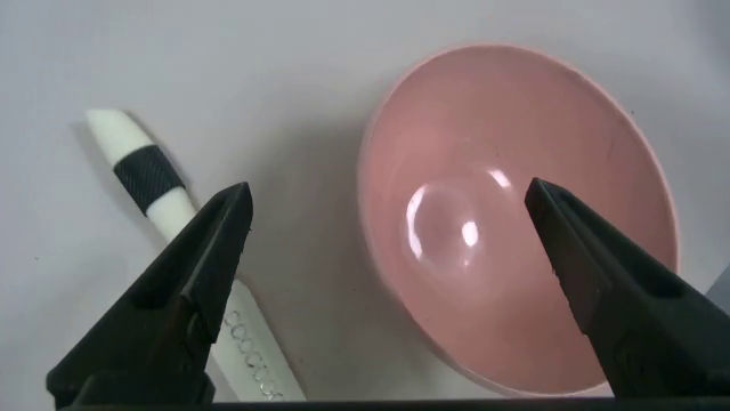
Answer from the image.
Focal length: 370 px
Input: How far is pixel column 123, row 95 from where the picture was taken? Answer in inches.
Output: Roughly 7.9 inches from the viewpoint.
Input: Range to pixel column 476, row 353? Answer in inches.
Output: I'd say 6.1 inches.
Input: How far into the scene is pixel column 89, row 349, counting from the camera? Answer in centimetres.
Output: Pixel column 89, row 349 sits about 6.9 centimetres away.
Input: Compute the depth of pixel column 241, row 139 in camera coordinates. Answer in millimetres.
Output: 211 millimetres from the camera.
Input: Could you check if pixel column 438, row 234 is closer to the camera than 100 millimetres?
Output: No
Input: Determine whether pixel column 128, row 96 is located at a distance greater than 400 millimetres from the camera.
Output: No
